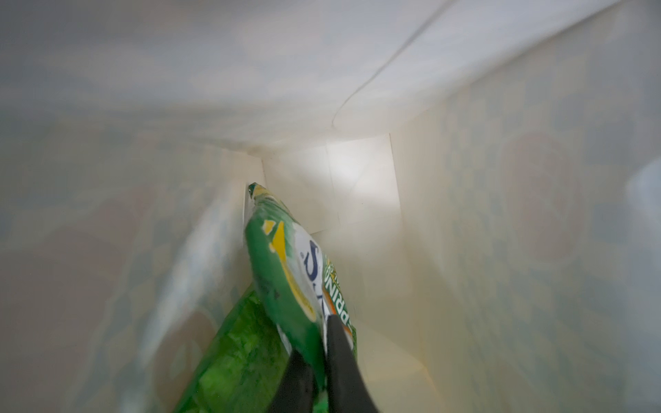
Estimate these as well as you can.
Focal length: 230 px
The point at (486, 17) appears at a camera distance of 0.050 meters.
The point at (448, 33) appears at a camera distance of 0.053 meters.
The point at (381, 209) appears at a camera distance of 0.270 meters.
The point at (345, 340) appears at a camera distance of 0.079 meters.
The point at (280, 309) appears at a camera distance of 0.078 meters.
